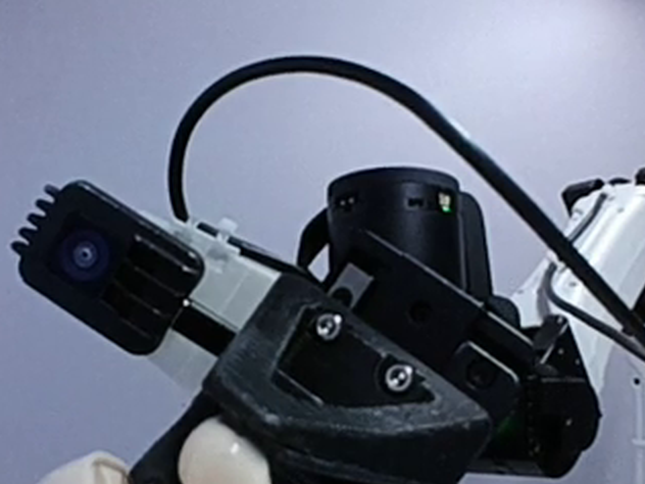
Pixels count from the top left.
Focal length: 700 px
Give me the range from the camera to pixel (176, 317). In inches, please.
7.9 inches
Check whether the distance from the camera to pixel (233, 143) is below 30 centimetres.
no
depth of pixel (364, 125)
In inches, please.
29.3 inches
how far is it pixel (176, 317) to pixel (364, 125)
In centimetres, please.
57.1 centimetres
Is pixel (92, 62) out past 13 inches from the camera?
yes
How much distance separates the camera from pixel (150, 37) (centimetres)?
78.9 centimetres
